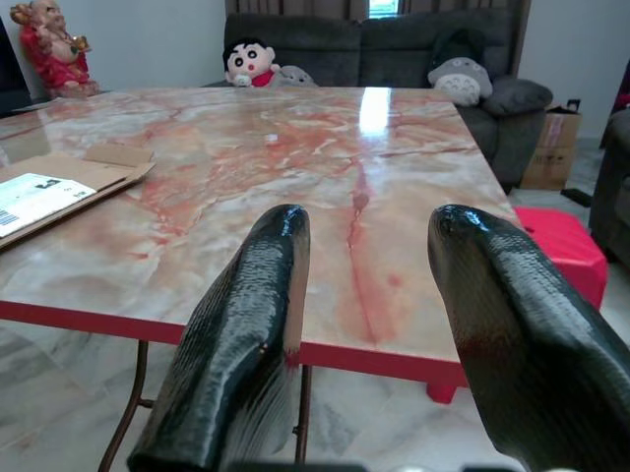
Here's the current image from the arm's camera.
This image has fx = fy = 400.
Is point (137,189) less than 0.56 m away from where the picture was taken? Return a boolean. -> True
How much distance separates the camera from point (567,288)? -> About 6.1 cm
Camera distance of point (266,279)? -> About 6.3 cm
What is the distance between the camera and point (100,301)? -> About 26.4 cm
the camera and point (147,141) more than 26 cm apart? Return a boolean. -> True
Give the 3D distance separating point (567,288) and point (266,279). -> About 4.7 cm
